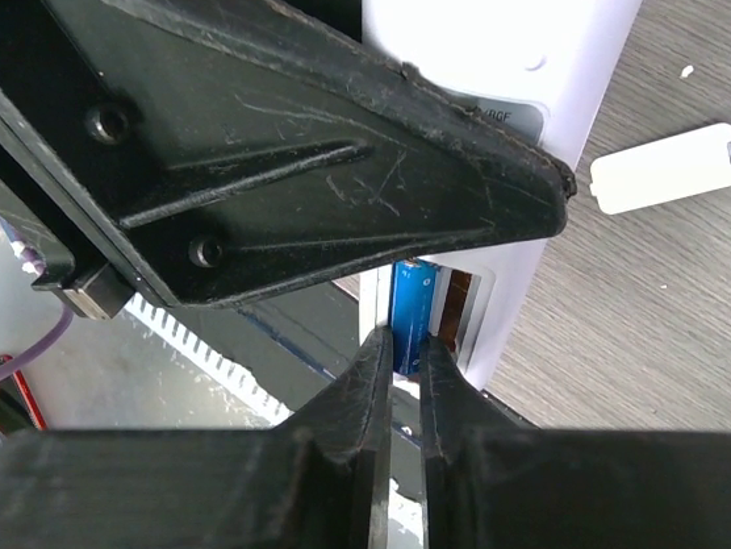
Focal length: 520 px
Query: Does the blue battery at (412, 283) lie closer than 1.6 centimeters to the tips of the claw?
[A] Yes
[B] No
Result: [B] No
